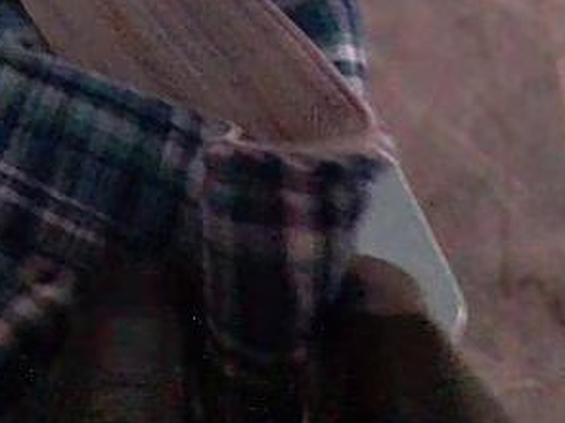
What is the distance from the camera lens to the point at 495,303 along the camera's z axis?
73.7 centimetres

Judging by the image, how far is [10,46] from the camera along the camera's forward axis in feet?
0.365

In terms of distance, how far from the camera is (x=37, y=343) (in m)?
0.095

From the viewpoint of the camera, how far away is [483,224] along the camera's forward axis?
0.777 meters

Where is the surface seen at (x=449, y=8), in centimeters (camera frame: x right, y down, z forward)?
(18.5, -22.7, 90.6)

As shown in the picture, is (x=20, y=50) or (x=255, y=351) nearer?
(x=255, y=351)

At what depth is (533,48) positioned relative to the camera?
87.7 cm

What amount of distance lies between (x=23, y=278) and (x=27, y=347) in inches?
0.41

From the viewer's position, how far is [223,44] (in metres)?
0.103

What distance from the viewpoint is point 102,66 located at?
0.363 feet

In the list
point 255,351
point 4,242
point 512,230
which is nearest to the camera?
point 255,351

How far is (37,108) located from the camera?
0.351 ft

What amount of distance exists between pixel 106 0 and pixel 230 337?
0.058 metres

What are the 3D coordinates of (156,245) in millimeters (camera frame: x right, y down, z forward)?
(-16, 4, 95)

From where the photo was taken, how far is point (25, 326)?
0.315ft

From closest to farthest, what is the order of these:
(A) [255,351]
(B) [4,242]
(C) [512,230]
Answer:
(A) [255,351], (B) [4,242], (C) [512,230]

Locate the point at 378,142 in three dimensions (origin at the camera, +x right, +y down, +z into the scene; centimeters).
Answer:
(1.0, -0.7, 8.3)

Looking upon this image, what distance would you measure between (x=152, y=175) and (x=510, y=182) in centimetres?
74.2

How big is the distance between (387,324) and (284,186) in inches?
0.64

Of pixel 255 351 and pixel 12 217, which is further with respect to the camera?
pixel 12 217

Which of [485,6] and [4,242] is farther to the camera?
[485,6]
